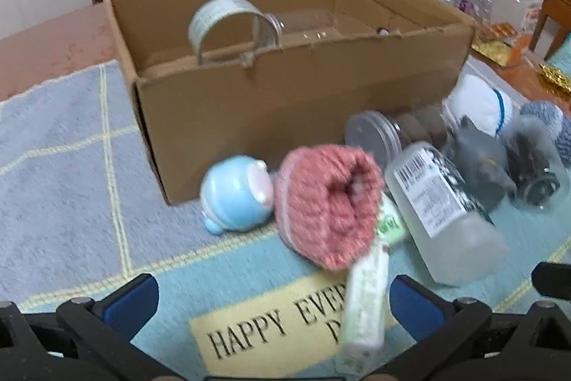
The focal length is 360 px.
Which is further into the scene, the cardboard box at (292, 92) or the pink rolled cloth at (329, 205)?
cardboard box
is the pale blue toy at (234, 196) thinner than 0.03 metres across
Nope
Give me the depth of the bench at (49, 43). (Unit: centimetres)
46.0
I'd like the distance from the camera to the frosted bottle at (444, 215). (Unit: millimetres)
185
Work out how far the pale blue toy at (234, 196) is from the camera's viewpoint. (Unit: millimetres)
213
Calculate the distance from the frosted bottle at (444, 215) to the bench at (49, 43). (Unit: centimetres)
58.2
